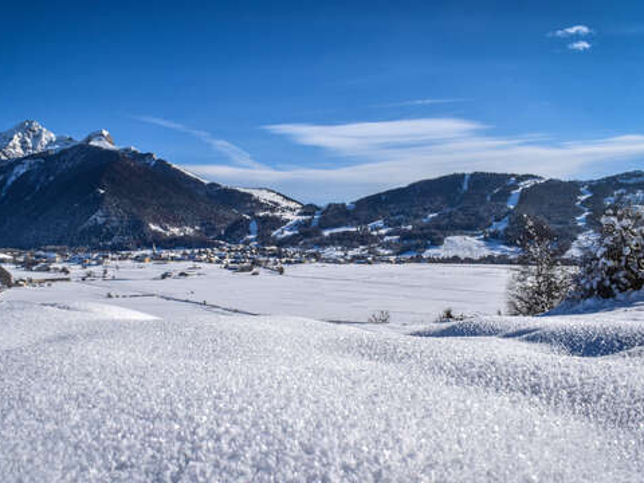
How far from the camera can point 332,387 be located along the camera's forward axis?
334 centimetres

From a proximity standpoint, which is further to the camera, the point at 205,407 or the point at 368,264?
the point at 368,264

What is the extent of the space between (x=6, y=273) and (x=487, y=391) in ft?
209

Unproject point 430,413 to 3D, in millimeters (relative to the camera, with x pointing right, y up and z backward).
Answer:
(721, -1176, -2949)

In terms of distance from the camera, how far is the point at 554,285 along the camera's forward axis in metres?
17.6

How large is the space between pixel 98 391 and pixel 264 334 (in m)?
2.36

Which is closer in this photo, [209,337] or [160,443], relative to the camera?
[160,443]

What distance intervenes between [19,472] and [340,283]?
5243 cm

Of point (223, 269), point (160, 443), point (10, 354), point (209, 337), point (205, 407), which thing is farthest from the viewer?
point (223, 269)

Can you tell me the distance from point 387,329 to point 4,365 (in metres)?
7.67

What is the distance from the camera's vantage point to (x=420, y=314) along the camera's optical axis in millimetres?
29742

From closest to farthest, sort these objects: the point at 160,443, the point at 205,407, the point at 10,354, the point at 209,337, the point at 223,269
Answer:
the point at 160,443
the point at 205,407
the point at 10,354
the point at 209,337
the point at 223,269

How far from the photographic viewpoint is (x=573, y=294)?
470 inches

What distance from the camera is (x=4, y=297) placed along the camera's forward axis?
119 ft

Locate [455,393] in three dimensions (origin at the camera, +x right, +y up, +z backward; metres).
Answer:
(1.03, -1.20, -3.42)

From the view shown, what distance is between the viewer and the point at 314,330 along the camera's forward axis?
585cm

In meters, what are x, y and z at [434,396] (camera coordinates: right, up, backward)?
(0.83, -1.18, -3.28)

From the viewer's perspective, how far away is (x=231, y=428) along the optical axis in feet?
8.43

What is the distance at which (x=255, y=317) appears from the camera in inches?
276

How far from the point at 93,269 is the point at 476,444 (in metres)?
83.0

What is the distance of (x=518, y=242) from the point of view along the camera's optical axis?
18443 millimetres

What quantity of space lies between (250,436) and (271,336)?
8.84 ft

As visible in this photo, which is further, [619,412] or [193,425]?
[619,412]
